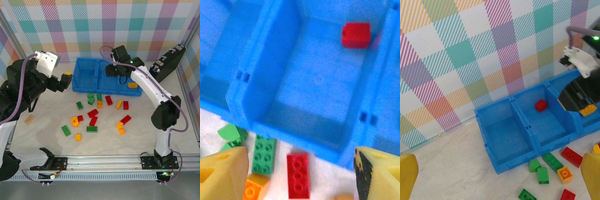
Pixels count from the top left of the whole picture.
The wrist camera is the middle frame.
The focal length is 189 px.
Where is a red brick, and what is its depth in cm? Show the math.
Position in the image: (356, 35)
Endpoints: (341, 35), (370, 35)
Size in pixels = 370 − 341 = 29 px
Real size ≈ 4.4 cm
Distance = focal length × real size / size in pixels = 189 × 4.4 / 29 = 28.7 cm
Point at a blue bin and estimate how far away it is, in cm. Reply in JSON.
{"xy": [264, 65], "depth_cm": 25.3}
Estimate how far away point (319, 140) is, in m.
0.298
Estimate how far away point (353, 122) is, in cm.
21.8
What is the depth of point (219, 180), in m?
0.063
